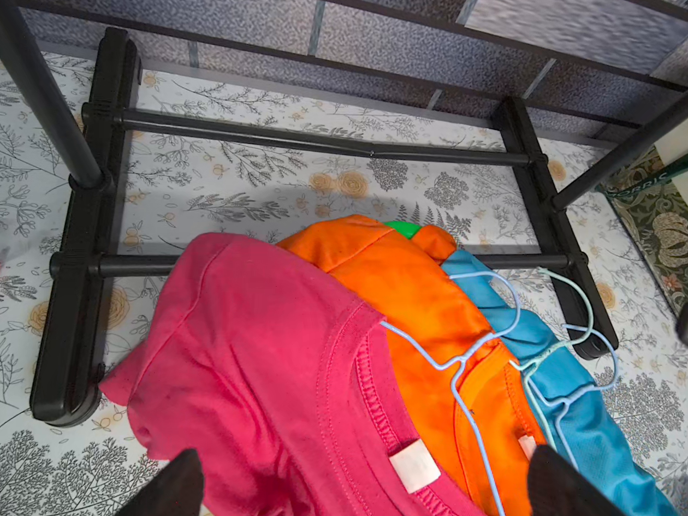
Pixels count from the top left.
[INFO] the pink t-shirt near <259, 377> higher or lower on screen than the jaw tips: higher
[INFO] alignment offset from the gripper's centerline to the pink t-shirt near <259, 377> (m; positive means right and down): (-0.069, 0.094)
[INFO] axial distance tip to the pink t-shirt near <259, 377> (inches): 4.9
